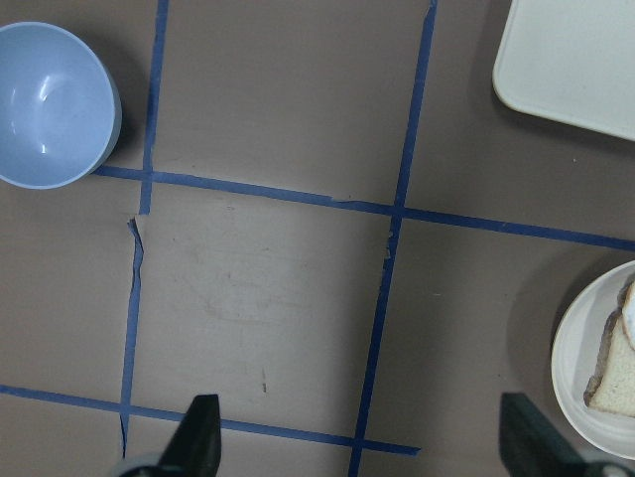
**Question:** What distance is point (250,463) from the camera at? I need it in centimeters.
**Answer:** 47.4 cm

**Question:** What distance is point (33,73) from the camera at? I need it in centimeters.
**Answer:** 40.8 cm

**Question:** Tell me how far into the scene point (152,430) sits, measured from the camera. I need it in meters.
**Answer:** 0.471 m

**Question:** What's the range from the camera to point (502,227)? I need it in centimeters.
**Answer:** 43.6 cm

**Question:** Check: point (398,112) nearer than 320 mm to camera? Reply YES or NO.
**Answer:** NO

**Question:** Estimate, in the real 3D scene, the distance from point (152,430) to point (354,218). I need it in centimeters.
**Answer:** 30.0 cm

